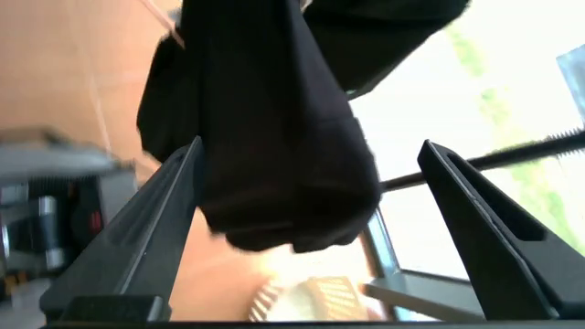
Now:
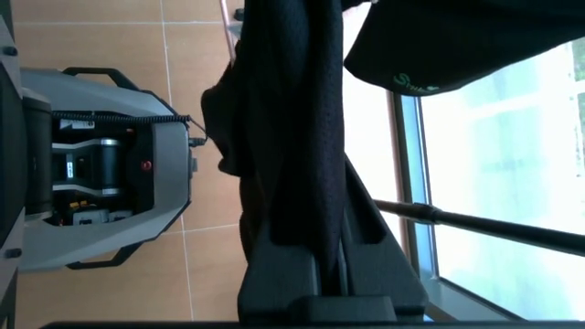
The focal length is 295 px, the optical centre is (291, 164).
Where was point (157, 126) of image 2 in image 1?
[102, 177]
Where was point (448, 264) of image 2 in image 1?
[406, 255]
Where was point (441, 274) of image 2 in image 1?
[401, 267]
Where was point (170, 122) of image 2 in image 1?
[114, 173]
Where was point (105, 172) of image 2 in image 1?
[47, 238]
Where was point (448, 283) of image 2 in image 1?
[410, 272]
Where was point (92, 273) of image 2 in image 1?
out of view
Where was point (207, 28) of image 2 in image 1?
[140, 78]
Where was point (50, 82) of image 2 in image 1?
out of view
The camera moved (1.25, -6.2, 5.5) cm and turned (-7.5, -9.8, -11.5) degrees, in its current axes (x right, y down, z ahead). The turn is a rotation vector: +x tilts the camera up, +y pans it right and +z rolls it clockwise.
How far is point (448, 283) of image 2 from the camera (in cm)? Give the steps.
Same point in image 1: (410, 272)
Lens distortion: small
Corrected for the turn = (410, 272) rotated by (7.5, 9.8, 11.5) degrees = (444, 264)
Parallax in y = 264 - 283 = -19 px
Pixels from centre = 264 - 164 = 100 px
Depth = (focal length * move down - pixels from centre * move ahead) / parallax = (295 * (-6.2) - 100 * 5.5) / (-19) = (-1829 - 550) / (-19) = -2379 / (-19) = 125.2 cm
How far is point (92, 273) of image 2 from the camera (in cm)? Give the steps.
Same point in image 1: out of view, so can't triangulate
Depth: about 106.3 cm
